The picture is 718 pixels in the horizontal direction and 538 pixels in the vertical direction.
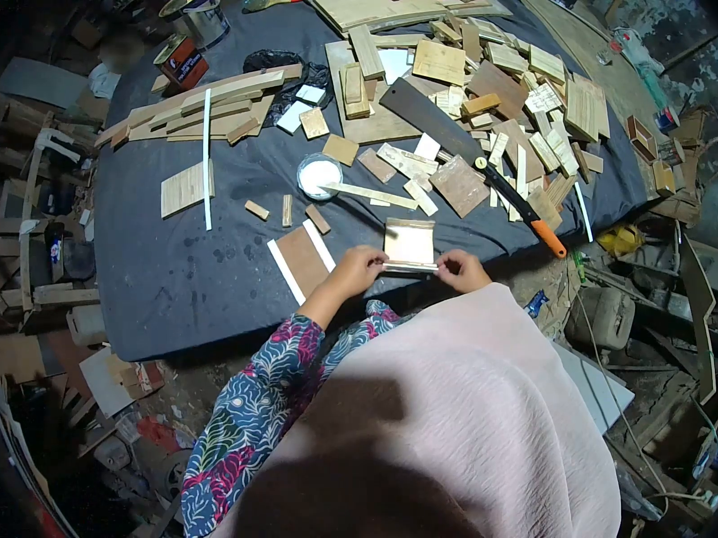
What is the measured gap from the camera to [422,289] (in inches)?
50.99

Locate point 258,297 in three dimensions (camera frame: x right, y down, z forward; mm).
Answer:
(-213, 60, 556)

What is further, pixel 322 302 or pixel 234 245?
pixel 234 245

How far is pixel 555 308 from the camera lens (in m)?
1.235

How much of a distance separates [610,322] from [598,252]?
0.600m

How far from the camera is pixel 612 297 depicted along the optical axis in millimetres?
905

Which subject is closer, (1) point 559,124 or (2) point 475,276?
(2) point 475,276

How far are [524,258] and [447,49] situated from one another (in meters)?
1.095

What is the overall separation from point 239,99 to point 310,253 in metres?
0.439

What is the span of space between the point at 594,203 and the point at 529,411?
69.6 centimetres

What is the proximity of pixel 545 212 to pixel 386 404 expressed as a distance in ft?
1.897

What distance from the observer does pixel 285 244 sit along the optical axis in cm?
54.8

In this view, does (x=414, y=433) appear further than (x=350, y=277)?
No

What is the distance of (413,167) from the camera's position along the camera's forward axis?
0.549 m

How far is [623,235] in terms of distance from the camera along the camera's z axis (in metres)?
1.016

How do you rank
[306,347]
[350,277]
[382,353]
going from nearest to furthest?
1. [382,353]
2. [306,347]
3. [350,277]

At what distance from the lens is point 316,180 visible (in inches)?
20.68

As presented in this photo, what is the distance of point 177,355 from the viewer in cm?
129.9

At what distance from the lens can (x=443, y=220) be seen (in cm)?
55.4

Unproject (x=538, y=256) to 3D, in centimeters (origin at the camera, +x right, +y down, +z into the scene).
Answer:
(94.4, -6.7, 123.5)

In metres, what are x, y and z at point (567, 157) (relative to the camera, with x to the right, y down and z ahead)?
(0.528, -0.288, 0.511)

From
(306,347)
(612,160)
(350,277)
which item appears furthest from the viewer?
(612,160)

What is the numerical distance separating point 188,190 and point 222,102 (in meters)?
0.240
